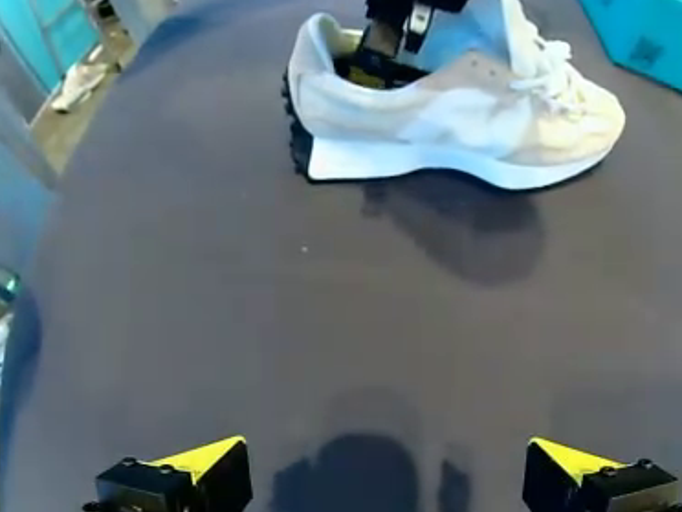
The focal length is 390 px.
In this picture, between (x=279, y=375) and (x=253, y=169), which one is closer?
(x=279, y=375)

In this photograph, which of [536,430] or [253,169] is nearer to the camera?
[536,430]

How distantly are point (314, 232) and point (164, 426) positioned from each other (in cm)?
18.3

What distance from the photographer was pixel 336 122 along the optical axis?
255 millimetres

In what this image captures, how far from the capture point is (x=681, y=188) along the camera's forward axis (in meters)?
0.287

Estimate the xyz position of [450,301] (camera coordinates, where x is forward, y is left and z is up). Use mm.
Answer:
(259, -76, -31)

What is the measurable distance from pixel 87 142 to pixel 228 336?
1.036ft

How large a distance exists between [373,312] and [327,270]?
4.5 cm

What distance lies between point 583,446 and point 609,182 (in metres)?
0.237

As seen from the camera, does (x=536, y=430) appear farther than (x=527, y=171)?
No

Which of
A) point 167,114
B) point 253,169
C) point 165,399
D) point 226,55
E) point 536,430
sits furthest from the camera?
point 226,55

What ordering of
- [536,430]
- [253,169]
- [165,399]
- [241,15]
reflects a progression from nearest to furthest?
[536,430] < [165,399] < [253,169] < [241,15]

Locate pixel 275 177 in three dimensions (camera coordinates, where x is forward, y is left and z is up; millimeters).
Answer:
(316, 55, 66)

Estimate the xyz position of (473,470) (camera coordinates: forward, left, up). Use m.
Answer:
(0.210, -0.084, -0.137)

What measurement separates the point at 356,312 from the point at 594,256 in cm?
19.8

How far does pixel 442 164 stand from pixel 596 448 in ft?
0.807

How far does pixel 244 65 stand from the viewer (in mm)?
389

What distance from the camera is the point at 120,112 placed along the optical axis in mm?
384

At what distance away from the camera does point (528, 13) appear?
16.42 inches

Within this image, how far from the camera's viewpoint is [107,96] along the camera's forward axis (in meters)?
0.405

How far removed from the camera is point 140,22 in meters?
1.009

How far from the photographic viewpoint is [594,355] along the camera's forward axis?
0.760 ft

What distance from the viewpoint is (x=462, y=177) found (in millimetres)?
301
